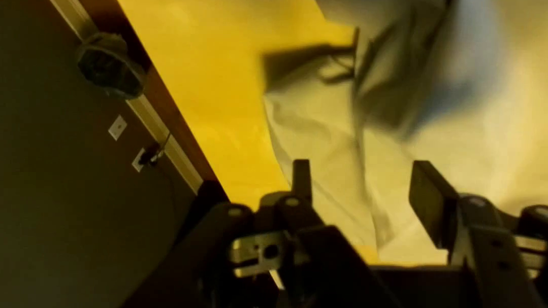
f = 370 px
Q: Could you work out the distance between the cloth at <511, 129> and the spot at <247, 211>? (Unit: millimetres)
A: 165 millimetres.
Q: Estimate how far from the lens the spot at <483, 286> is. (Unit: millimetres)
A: 78 millimetres.
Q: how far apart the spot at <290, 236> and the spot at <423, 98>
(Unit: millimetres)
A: 123 millimetres.
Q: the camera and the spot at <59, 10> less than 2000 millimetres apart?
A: Yes.
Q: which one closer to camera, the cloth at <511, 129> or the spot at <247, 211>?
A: The spot at <247, 211>.
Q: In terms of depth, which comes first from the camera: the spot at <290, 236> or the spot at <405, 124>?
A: The spot at <290, 236>.
